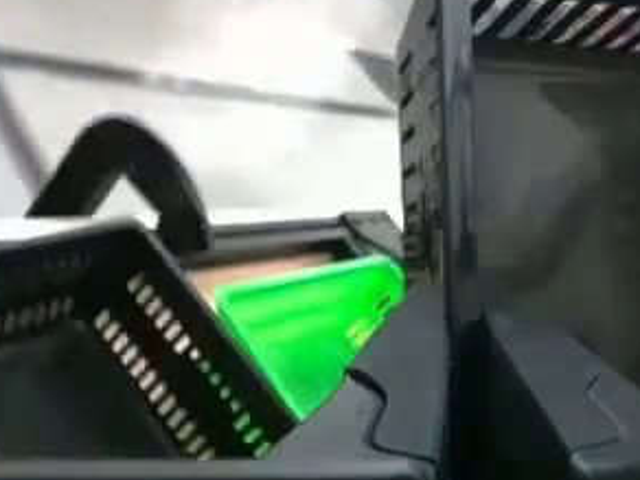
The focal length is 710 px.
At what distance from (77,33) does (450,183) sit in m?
2.26

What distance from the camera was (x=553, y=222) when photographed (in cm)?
17.3

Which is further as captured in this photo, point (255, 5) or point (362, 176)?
point (255, 5)

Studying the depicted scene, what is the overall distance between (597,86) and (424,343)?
127mm

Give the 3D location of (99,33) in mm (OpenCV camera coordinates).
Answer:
(-669, -635, 2218)

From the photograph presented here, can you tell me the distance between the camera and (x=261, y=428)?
29.4 cm

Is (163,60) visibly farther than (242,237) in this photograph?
Yes

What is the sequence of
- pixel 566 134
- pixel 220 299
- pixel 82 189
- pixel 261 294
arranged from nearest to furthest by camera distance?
pixel 566 134 → pixel 220 299 → pixel 261 294 → pixel 82 189

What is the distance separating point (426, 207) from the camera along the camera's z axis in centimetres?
11.9

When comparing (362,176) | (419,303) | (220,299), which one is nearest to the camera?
(419,303)

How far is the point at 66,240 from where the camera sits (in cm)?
29.4

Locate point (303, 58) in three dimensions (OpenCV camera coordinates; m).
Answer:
(-0.064, -0.784, 3.035)

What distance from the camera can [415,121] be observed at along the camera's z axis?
0.13 metres

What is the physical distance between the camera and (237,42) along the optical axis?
2.75m

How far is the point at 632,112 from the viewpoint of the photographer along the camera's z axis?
181 millimetres

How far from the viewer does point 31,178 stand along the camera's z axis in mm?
1631

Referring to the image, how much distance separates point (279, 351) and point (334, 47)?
10.302 feet

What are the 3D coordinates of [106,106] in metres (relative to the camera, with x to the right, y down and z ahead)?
(-0.572, -0.365, 1.969)

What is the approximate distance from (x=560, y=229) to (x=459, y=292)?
0.287 ft

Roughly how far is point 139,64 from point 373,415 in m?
2.29

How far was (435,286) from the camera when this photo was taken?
103 millimetres

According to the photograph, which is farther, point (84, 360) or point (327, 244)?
point (327, 244)

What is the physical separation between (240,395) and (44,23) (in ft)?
6.75
